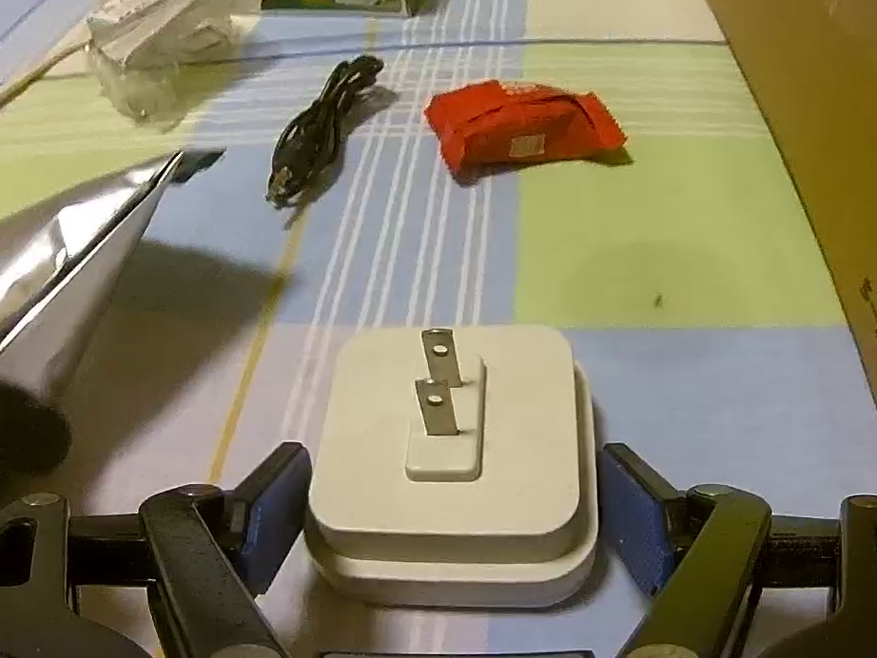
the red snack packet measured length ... 6.7 cm
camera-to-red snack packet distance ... 25.0 cm
